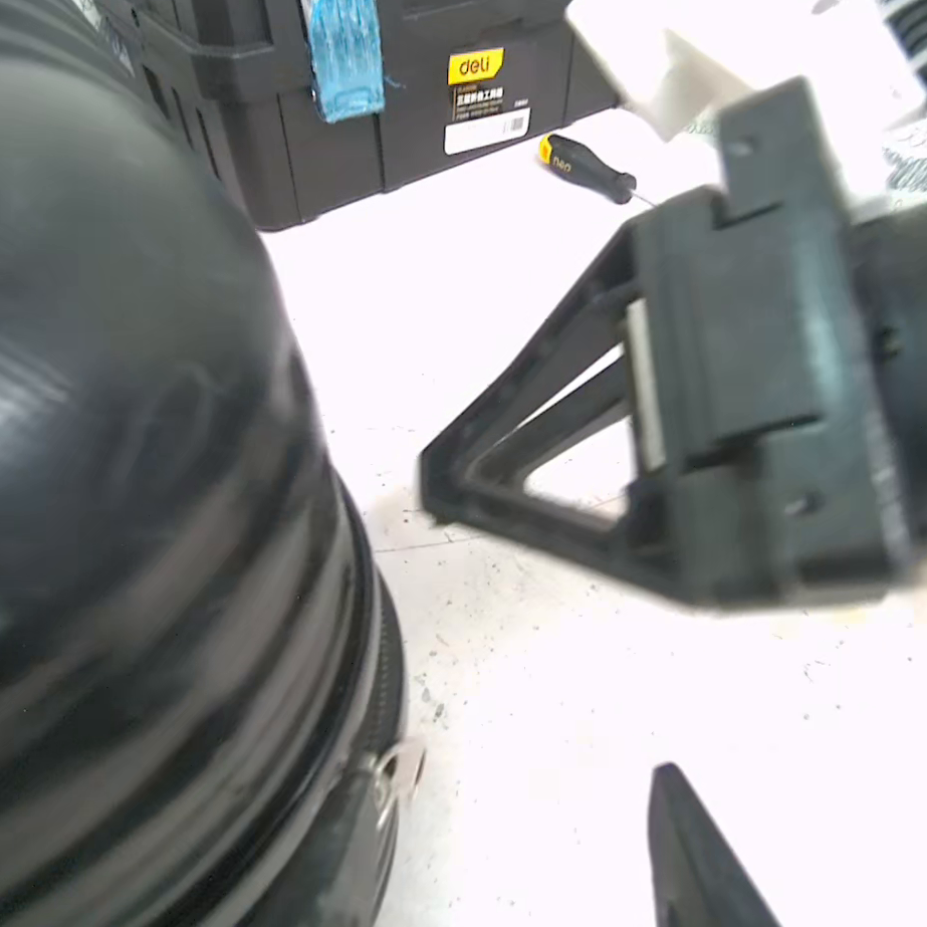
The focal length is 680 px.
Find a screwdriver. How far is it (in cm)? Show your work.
Pixel: (571, 160)
Endpoints: (541, 142), (635, 198)
Span in the image = sqrt((635 - 541)**2 + (198 - 142)**2) = 109 px
Physical span ~ 8.7 cm
Distance = focal length * physical span / span in the image = 680 * 8.7 / 109 = 54.3 cm
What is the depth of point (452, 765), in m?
0.238
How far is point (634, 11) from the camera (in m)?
0.144
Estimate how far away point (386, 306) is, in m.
0.416
